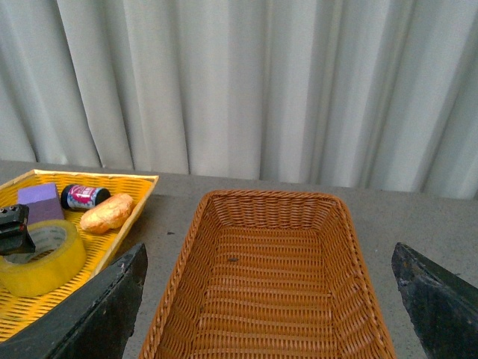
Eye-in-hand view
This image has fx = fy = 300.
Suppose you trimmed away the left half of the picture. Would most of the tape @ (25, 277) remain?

no

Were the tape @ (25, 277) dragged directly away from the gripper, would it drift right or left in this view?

left

